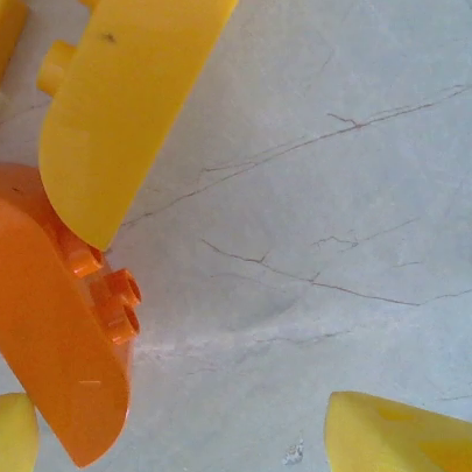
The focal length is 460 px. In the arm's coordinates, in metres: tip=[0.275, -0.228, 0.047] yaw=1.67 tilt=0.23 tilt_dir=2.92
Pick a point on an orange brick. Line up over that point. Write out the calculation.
Orange brick: pixel (33, 314)
Spot straight below the gripper: (171, 350)
Error right in the picture ≈ -0.026 m
Error up in the picture ≈ 0.026 m
Picture right, in the arm's axes = (cos(yaw), sin(yaw)) = (cos(1.67), sin(1.67)) = (-0.099, 0.995)
Picture up, in the arm's axes = (-sin(yaw), cos(yaw)) = (-0.995, -0.099)
Move = error right * picture right + error up * picture up = -0.026 * (-0.099, 0.995) + 0.026 * (-0.995, -0.099) = (-0.023, -0.028) m
Goal = tip + move = (0.275, -0.228) + (-0.023, -0.028) = (0.252, -0.256) m
Length of the move = sqrt((-0.023)^2 + (-0.028)^2) = 0.036 m
Already lined up (within 0.02 m)? 0.036 >= 0.02, so no
